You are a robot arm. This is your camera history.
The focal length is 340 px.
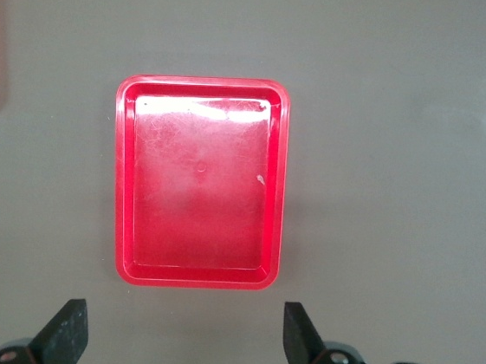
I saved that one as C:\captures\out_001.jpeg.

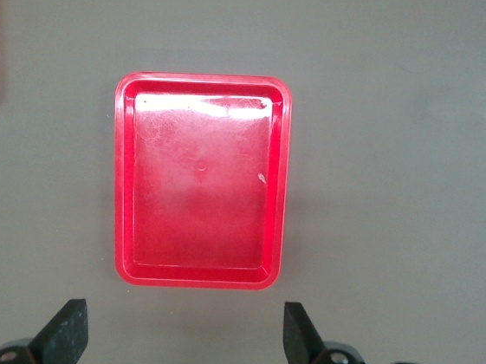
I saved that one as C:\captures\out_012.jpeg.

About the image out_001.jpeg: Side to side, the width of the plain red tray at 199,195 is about 264 millimeters.
